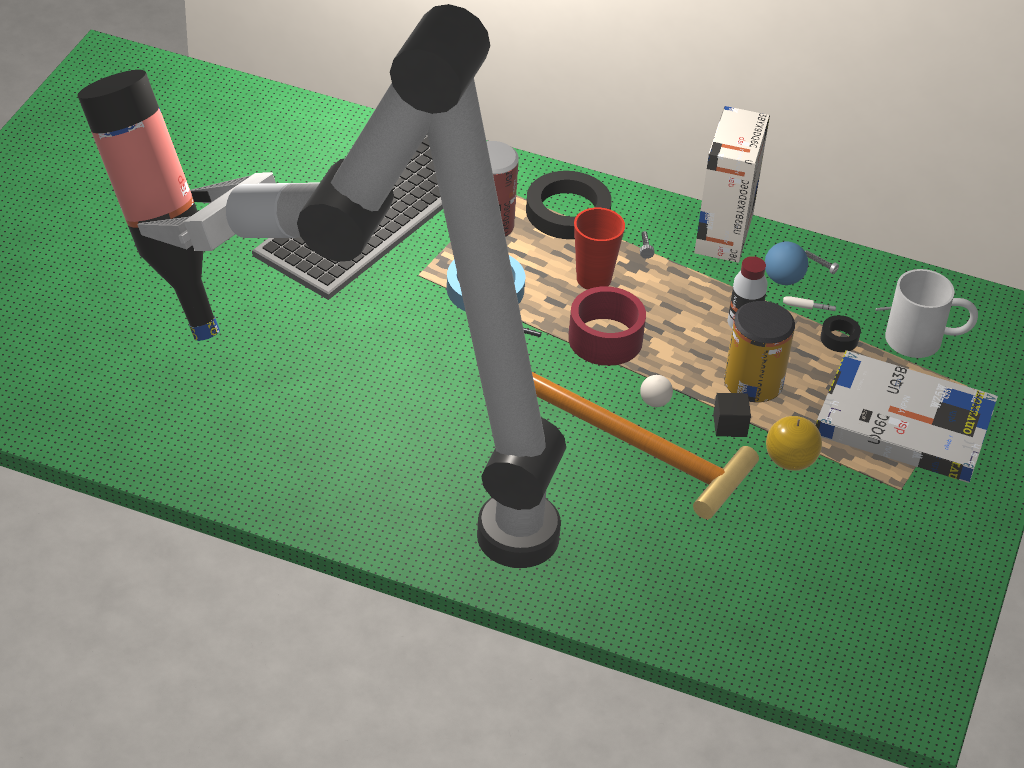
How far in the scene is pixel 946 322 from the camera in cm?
274.8

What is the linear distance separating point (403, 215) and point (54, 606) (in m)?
0.87

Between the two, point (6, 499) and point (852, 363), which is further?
point (6, 499)

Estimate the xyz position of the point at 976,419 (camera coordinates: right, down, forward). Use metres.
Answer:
(0.566, 0.043, 2.652)

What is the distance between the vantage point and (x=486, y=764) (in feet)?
10.19

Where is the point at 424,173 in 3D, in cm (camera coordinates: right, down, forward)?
(-11.8, -28.5, 294.6)

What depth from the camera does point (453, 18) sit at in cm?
206.9

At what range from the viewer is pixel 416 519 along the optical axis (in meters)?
2.53

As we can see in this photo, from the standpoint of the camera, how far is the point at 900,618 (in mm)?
2461

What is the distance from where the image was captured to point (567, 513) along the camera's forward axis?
2.55 metres

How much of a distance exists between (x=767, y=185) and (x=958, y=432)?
0.77 metres

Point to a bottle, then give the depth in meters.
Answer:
[748, 285], 2.725 meters

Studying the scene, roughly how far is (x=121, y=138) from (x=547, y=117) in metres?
1.18

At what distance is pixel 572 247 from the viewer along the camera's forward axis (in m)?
2.88

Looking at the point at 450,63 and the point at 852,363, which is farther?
the point at 852,363

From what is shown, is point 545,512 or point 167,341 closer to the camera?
point 545,512

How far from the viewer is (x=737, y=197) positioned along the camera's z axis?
280.0 centimetres

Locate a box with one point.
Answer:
[731, 183]

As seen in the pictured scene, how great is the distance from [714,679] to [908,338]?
1.943 feet
